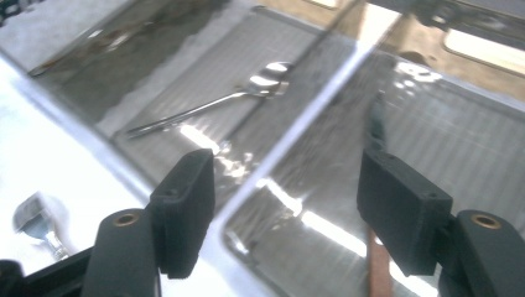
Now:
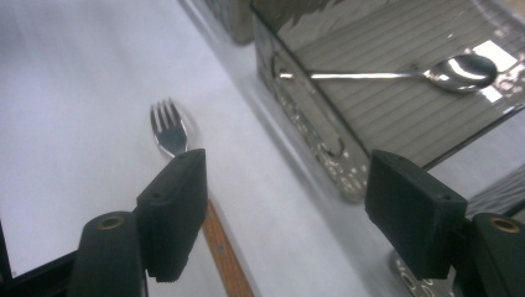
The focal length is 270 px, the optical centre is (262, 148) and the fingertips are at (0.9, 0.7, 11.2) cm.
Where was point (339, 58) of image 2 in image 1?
[180, 104]
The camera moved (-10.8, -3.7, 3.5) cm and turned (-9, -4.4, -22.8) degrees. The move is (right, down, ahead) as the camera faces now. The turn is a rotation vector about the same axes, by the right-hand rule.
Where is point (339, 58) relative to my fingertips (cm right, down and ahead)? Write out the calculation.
Match in image 1: (180, 104)
Lens distortion: small
With the camera's turn undone = (180, 104) rotated by (9, 4.4, 22.8) degrees = (231, 36)
Shift in x = 231 - 339 = -108 px
Pixels from centre = 231 - 262 = -31 px
Depth = (focal length * move right - pixels from centre * move ahead) / shift = (270 * (-10.8) - (-31) * 3.5) / (-108) = (-2916 - (-108.5)) / (-108) = -2807.5 / (-108) = 26.0 cm
Right of the camera = (x - centre x) * depth / focal length = (339 - 262) * 26.0 / 270 = 7.4 cm
Down from the camera = (y - centre y) * depth / focal length = (58 - 148) * 26.0 / 270 = -8.7 cm
From the fingertips = (right, down, depth) - fingertips = (7.4, -8.7, 26.0) - (0.9, 0.7, 11.2) = (6.5, -9.4, 14.8) cm
If I closed now, would that point be between the fingertips? no
